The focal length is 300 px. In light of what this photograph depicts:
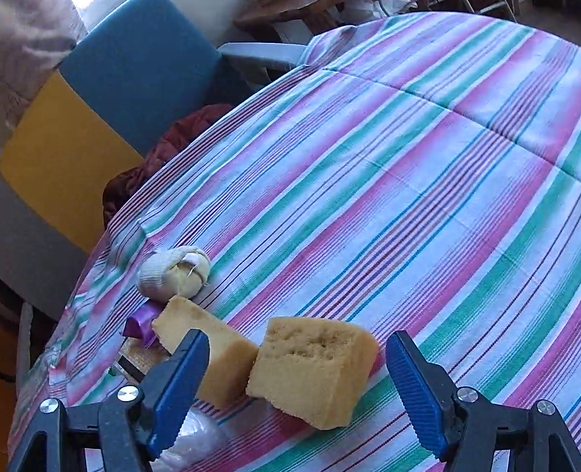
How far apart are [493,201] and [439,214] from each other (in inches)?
1.70

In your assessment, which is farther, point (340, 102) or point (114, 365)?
point (340, 102)

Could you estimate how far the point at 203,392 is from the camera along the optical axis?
0.562 ft

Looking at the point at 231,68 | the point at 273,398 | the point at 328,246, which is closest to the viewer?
the point at 273,398

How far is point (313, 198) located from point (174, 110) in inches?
27.49

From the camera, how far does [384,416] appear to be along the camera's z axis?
0.468 feet

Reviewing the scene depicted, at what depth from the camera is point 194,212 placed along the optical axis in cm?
33.9

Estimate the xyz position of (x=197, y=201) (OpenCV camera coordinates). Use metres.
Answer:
(-0.113, -0.042, 0.348)

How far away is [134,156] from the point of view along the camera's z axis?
775 millimetres

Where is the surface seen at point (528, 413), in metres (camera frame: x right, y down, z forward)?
(0.070, 0.051, 0.054)

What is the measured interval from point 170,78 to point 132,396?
34.14 inches

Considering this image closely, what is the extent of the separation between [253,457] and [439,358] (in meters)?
0.143

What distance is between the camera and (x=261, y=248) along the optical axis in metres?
0.262

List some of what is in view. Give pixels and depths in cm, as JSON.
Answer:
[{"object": "striped tablecloth", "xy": [467, 187], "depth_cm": 19.1}, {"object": "yellow sponge block", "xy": [315, 377], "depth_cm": 14.4}]

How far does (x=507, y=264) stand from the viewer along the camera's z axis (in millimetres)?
150

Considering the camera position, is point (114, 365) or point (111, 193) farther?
point (111, 193)

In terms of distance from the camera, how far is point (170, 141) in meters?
0.576

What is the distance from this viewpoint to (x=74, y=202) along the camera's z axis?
29.29 inches
